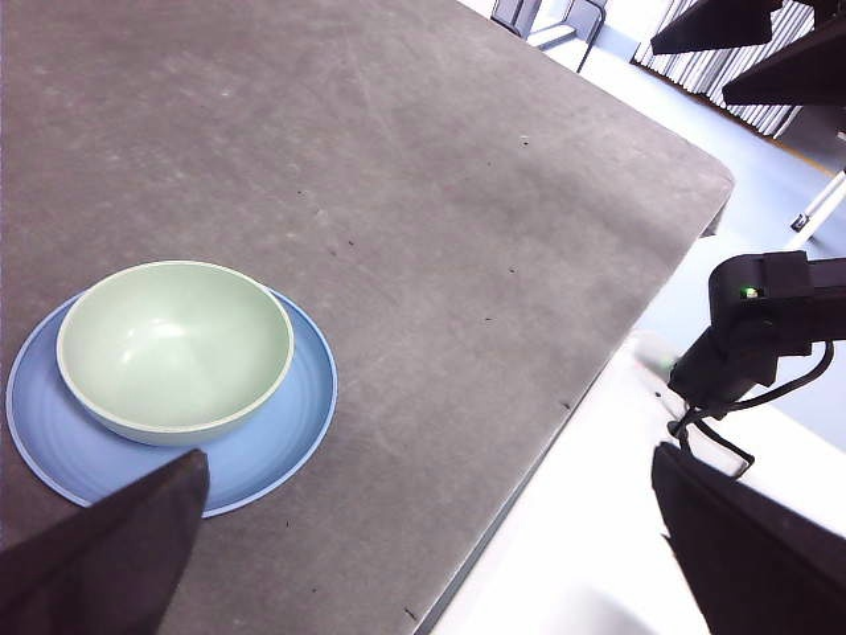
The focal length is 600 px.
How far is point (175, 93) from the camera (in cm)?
65.3
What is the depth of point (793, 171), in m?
3.057
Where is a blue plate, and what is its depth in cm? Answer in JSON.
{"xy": [74, 455], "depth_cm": 37.0}
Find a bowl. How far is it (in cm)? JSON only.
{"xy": [175, 347], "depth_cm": 44.6}
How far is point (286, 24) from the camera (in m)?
0.832
